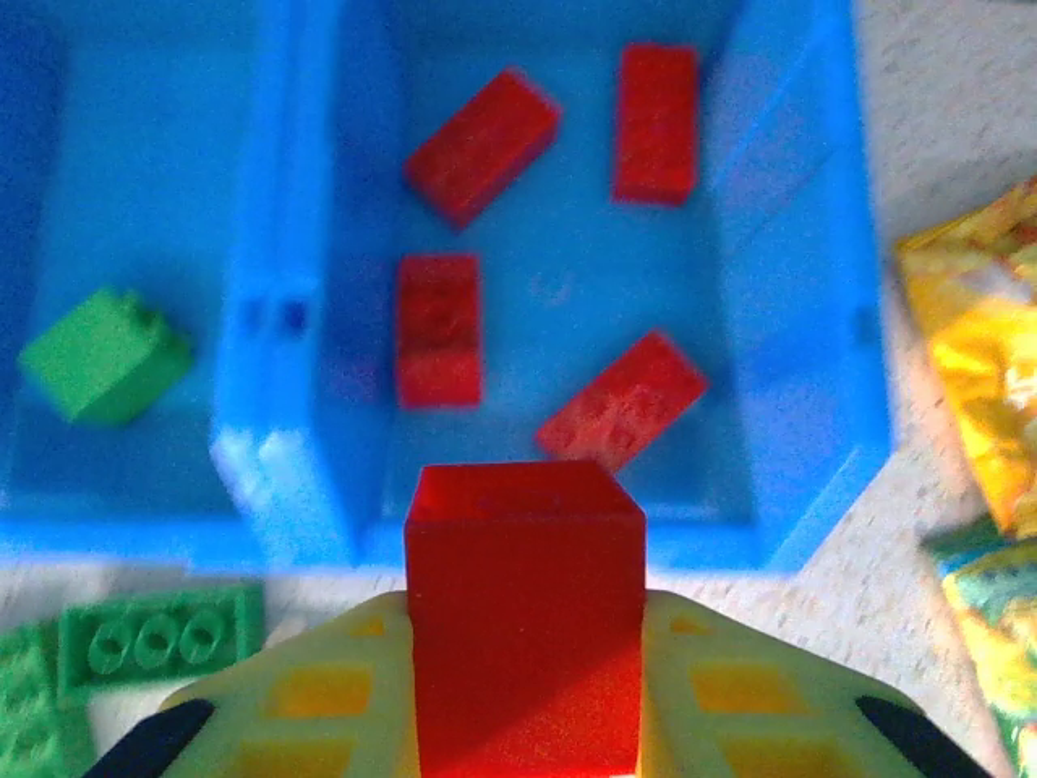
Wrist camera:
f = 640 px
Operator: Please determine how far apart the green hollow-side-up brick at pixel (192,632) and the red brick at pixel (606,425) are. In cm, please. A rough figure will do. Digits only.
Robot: 17
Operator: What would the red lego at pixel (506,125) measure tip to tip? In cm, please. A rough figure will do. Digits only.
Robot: 6
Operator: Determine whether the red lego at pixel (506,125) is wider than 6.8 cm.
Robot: nope
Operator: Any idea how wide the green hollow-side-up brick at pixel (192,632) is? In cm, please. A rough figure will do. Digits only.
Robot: 3
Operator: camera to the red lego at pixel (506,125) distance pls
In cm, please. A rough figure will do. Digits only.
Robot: 26
